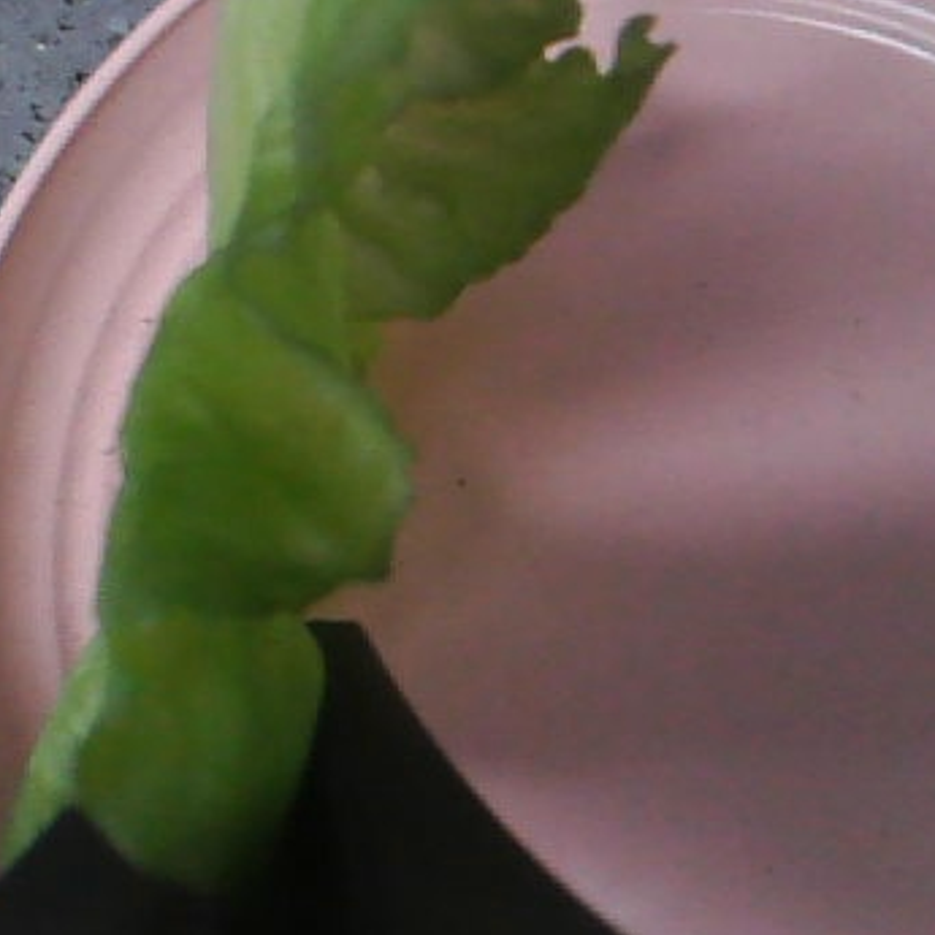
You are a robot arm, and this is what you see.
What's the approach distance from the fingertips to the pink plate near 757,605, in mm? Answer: 52 mm
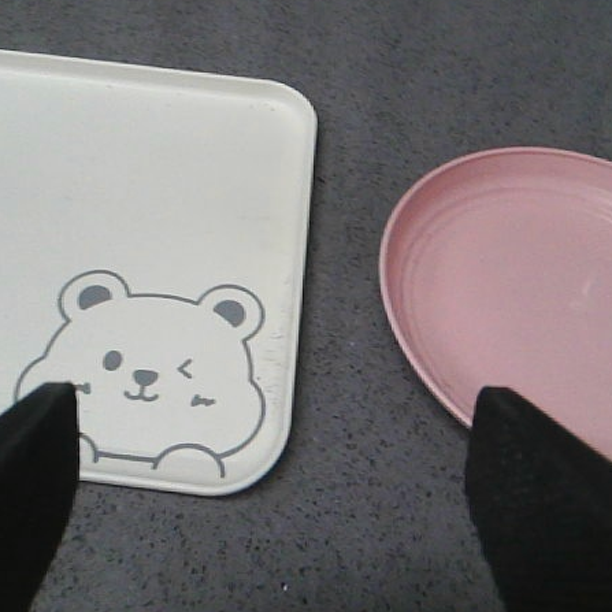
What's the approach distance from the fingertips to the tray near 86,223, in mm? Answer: 258 mm
